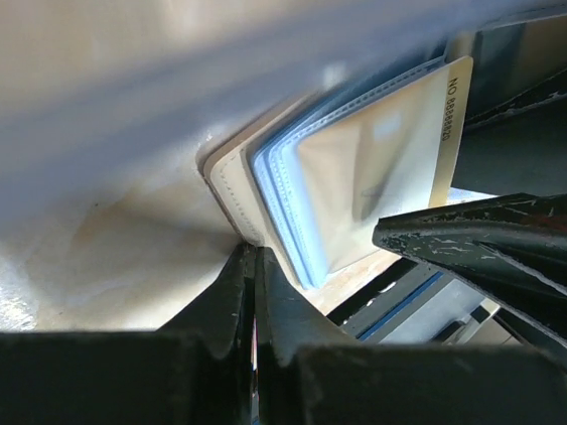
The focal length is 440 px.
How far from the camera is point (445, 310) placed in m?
0.575

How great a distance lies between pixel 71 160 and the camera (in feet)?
0.269

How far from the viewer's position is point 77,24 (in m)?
0.066

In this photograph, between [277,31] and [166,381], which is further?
[277,31]

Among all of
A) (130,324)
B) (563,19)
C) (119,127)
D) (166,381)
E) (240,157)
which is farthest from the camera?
(563,19)

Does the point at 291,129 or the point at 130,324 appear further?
the point at 130,324

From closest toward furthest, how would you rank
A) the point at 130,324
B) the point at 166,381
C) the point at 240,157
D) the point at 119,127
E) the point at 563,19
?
the point at 166,381 → the point at 119,127 → the point at 240,157 → the point at 130,324 → the point at 563,19

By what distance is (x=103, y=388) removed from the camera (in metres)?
0.030

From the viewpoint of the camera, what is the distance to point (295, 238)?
15.0 centimetres

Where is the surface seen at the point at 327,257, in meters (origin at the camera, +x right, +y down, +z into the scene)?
(0.017, 0.017, 0.171)

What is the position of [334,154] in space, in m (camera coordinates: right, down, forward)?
(0.015, -0.017, 0.130)

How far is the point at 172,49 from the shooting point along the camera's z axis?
8.1 cm

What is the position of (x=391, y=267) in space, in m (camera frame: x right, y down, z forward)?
(0.073, 0.037, 0.306)

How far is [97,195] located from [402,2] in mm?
93

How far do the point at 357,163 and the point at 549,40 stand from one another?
0.299 ft

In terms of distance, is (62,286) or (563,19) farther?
(563,19)

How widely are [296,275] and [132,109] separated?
0.345ft

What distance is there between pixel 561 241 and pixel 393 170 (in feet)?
0.183

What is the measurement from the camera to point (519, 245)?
0.125m

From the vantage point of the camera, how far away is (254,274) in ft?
0.374

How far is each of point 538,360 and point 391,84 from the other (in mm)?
107

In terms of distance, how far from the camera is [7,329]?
0.101 m

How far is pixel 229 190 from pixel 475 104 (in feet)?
0.327
